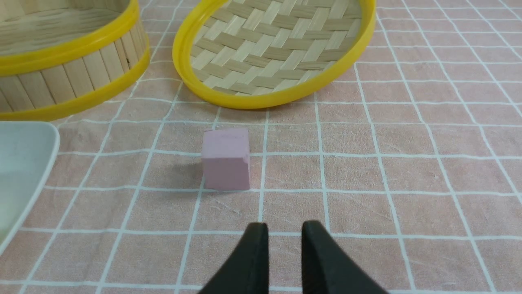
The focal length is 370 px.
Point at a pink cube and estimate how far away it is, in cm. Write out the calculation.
Pixel: (226, 159)
Edge pixels: (225, 129), (225, 190)
Size in the image = 190 - 129 = 61 px
Actual size ≈ 4.9 cm
Distance from the camera = focal length · actual size / size in the image = 370 · 4.9 / 61 = 29.7 cm
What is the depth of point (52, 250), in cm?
25.9
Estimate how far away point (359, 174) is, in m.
0.306
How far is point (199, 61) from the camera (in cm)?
43.7
